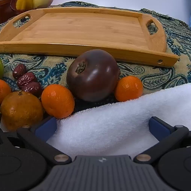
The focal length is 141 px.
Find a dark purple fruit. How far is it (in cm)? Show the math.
Position in the image: (93, 75)
Opposite edges: (71, 92), (115, 59)
Size in the image = sqrt((115 - 71)**2 + (92 - 59)**2) = 55 px
Real size ~ 6.1 cm
Depth = focal length * real size / size in the image = 141 * 6.1 / 55 = 15.6 cm
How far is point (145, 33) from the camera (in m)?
0.293
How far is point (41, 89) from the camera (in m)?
0.174
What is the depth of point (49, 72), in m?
0.202
